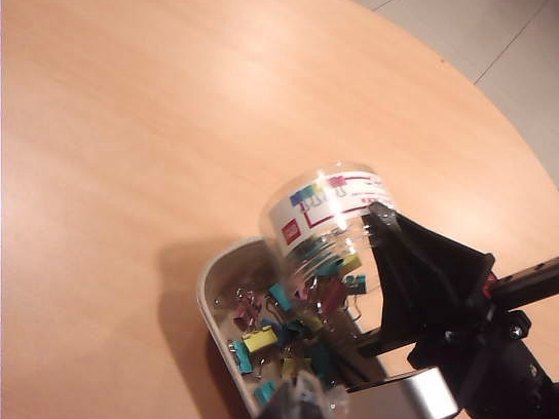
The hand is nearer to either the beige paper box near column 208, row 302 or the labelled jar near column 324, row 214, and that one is the labelled jar.
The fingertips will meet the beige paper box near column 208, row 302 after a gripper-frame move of 9.4 cm to the left, 16.1 cm down and 21.8 cm forward.
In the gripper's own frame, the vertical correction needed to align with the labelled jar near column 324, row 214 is 6.6 cm down.
